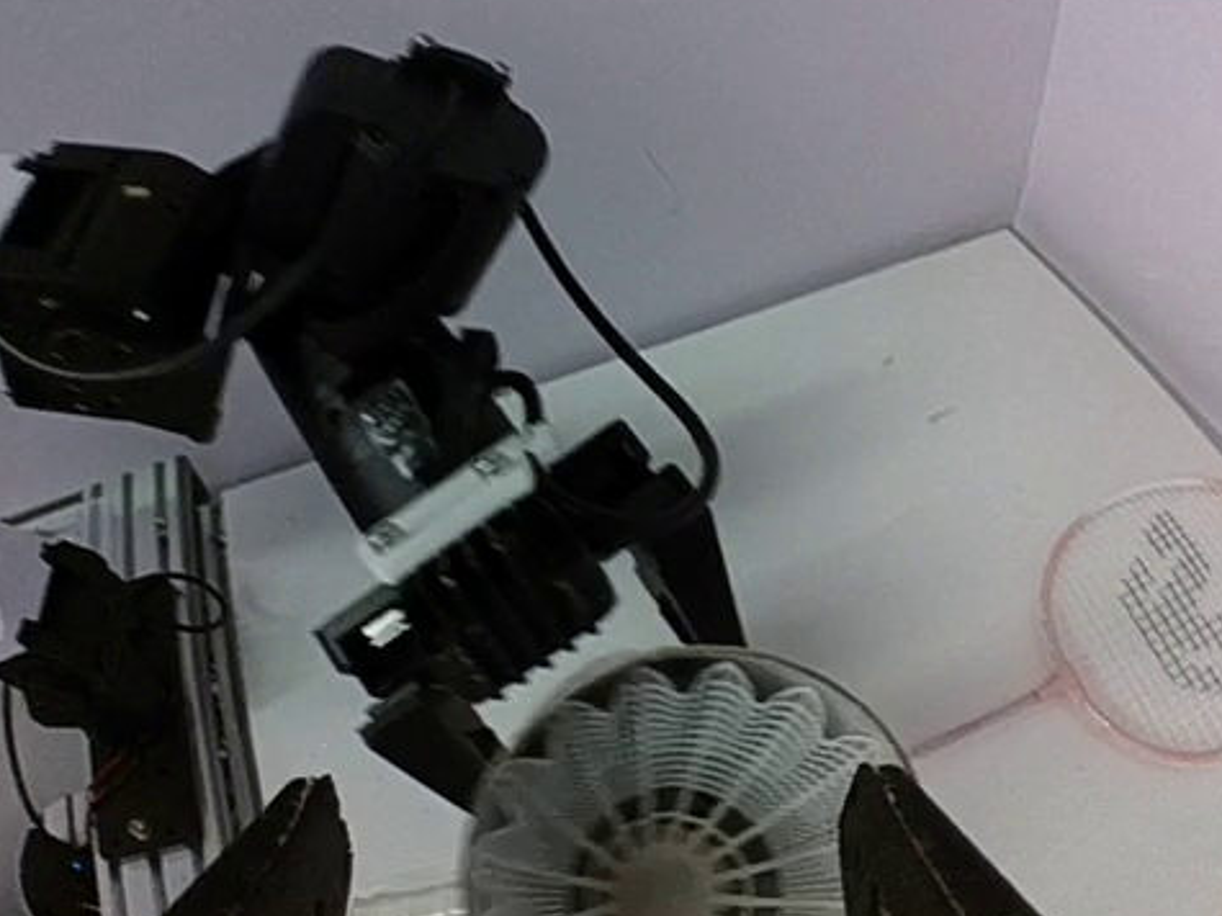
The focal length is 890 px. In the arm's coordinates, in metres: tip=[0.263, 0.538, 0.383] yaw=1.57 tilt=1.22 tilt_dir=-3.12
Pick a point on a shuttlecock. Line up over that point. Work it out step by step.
Shuttlecock: at (667, 850)
Going straight down, the gripper lands at: (607, 870)
Gap right in the picture ≈ 0.009 m
Gap up in the picture ≈ 0.003 m
Picture right, in the arm's axes = (cos(yaw), sin(yaw)) = (cos(1.57), sin(1.57)) = (0.001, 1.000)
Picture up, in the arm's axes = (-sin(yaw), cos(yaw)) = (-1.000, 0.001)
Move = gap right × picture right + gap up × picture up = 0.009 × (0.001, 1.000) + 0.003 × (-1.000, 0.001) = (-0.003, 0.009) m
New position = tip + move = (0.263, 0.538) + (-0.003, 0.009) = (0.260, 0.547) m
Length of the move = √((-0.003)² + 0.009²) = 0.009 m
Lined up before the move (within 0.02 m)? 0.009 < 0.02, so yes
